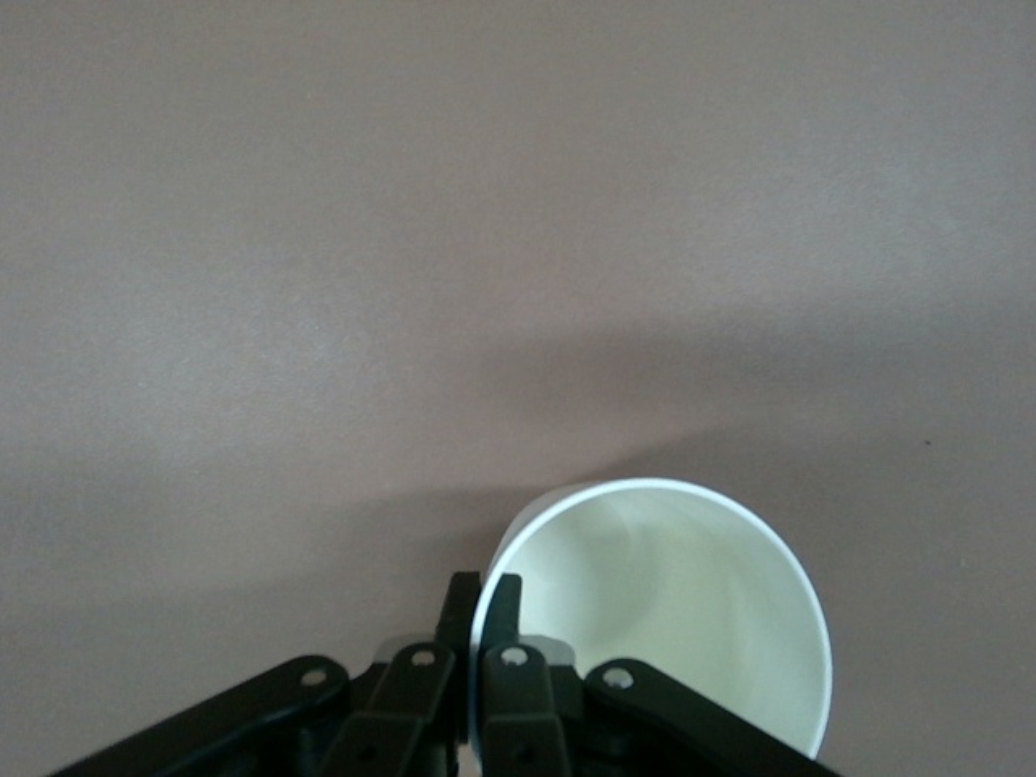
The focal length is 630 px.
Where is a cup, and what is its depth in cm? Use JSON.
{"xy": [653, 570], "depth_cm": 18.8}
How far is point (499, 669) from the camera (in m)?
0.115
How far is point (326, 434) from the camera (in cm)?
22.5
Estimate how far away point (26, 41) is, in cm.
21.2
